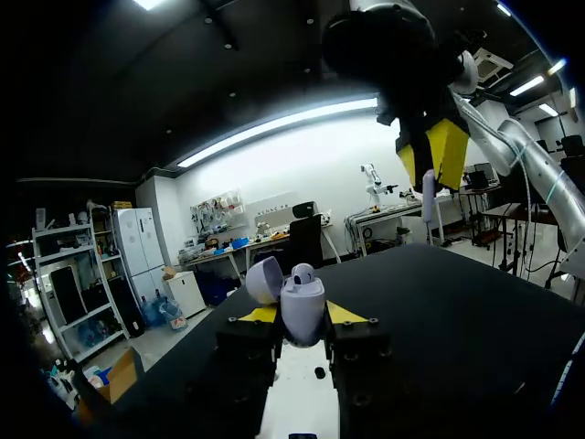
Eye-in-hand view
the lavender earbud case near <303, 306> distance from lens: 0.09 m
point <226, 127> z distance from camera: 2.78 m
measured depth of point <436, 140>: 0.08 m
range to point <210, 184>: 3.29 m
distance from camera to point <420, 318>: 0.23 m
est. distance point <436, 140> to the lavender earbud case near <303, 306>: 0.12 m
